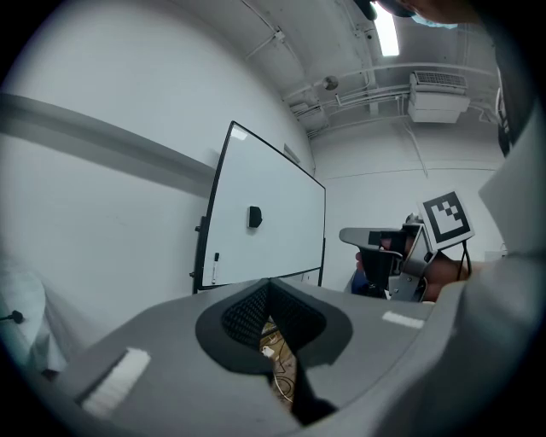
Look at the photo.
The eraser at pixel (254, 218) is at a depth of 0.67 m.
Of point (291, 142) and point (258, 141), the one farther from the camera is point (291, 142).
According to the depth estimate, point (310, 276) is 1.75 m from the camera.
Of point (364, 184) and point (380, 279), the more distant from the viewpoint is point (364, 184).
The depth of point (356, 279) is 1.31 m.
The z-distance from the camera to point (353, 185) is 1.77 m.
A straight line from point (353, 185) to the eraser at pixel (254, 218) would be 1.81 m long.
